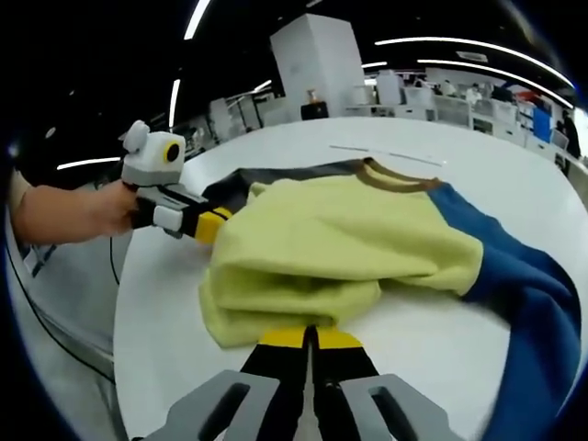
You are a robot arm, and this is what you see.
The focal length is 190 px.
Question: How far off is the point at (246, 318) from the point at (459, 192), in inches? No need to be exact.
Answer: ~11 inches

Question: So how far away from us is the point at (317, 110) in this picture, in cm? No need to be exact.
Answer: ~233 centimetres

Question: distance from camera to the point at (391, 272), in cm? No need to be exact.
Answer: ~11 centimetres

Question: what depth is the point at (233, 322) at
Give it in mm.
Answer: ~118 millimetres

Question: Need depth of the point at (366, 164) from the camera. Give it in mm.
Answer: ~291 millimetres

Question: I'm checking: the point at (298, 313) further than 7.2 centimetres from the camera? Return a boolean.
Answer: True

